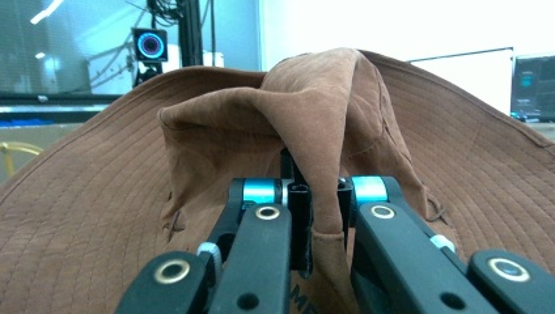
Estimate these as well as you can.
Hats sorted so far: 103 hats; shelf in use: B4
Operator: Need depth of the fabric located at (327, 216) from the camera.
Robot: 3.2 inches
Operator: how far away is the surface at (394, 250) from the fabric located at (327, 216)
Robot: 0.9 inches
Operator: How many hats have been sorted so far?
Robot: 103 hats
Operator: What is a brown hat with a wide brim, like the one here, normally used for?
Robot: Wearing on the head for shade
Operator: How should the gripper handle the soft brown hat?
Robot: Pinch a fold of the cloth gently and lift slowly so it doesn't snag or stretch.
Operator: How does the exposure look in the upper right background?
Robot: Very bright, nearly washed out
